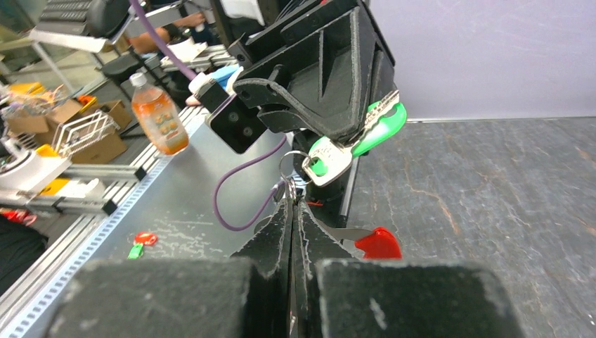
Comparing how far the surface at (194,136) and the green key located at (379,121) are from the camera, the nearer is the green key located at (379,121).
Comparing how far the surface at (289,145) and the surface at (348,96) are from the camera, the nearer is the surface at (348,96).
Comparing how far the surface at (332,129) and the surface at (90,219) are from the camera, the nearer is the surface at (332,129).
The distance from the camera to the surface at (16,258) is 67.4 centimetres.
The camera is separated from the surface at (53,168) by 76.5 centimetres.
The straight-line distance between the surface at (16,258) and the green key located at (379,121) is 88.5 centimetres.
